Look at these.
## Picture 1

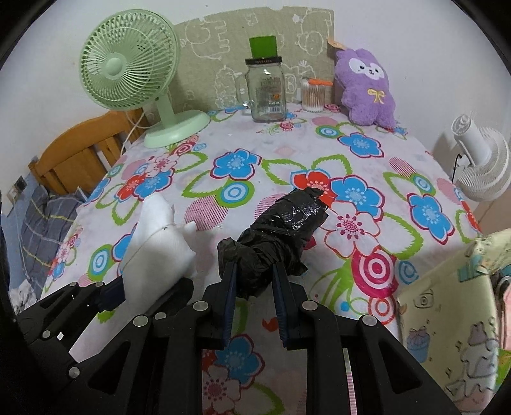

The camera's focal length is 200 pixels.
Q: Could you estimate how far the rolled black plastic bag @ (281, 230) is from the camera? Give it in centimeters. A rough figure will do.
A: 14 cm
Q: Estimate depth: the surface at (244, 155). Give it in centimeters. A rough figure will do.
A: 30 cm
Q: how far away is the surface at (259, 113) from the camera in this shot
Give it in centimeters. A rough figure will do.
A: 36 cm
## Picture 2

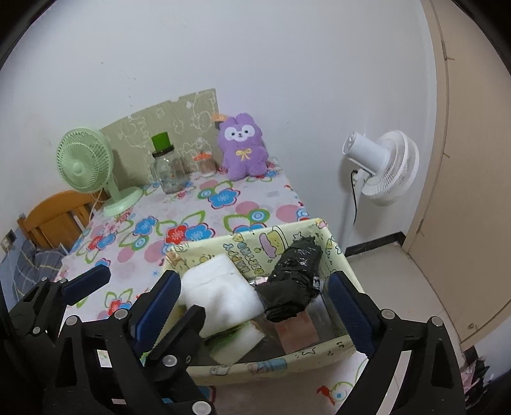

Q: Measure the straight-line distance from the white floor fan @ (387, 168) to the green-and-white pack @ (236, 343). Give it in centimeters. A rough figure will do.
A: 66 cm
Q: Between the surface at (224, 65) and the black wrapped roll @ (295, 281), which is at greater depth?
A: the surface at (224, 65)
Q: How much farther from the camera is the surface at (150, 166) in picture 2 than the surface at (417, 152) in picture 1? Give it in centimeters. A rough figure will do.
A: 39 cm
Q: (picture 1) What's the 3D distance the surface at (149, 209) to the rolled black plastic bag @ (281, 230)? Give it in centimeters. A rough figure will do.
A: 10 cm
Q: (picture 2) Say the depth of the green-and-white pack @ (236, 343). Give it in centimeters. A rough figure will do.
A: 16 cm
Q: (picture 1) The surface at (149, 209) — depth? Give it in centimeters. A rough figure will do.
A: 12 cm
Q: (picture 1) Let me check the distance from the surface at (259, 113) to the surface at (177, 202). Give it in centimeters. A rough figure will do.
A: 25 cm
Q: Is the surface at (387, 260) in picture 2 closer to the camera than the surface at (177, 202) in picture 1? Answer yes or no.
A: no
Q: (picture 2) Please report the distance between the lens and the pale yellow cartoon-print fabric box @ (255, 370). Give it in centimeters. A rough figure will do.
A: 11 cm
